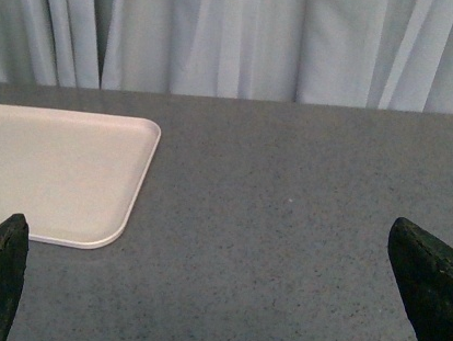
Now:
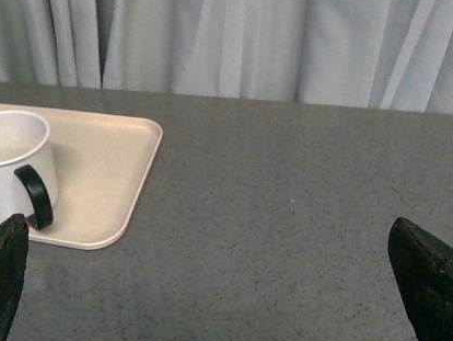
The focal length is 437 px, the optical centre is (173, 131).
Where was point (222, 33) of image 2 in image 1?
[220, 33]
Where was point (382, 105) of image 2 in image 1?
[380, 105]
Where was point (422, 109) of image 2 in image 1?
[420, 108]
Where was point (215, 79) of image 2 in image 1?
[213, 79]
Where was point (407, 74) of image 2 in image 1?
[405, 73]
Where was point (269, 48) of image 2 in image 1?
[267, 48]
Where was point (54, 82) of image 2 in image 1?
[52, 83]
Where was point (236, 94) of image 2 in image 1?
[235, 95]
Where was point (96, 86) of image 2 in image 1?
[95, 86]
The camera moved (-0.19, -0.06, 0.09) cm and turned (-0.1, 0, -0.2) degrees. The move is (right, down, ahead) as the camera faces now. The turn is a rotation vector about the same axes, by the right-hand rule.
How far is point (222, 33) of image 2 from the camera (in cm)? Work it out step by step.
In image 1: (220, 33)
Lens distortion: small
Corrected for the turn = (220, 33) rotated by (0.1, 0, 0.2) degrees = (220, 32)
Disparity in x = 220 - 222 = -2 px, too small to triangulate
Estimated depth ≈ 59.9 cm
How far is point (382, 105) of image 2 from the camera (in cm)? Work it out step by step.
In image 1: (380, 105)
Lens distortion: small
Corrected for the turn = (380, 105) rotated by (0.1, 0, 0.2) degrees = (380, 105)
Disparity in x = 380 - 382 = -2 px, too small to triangulate
Estimated depth ≈ 62.0 cm
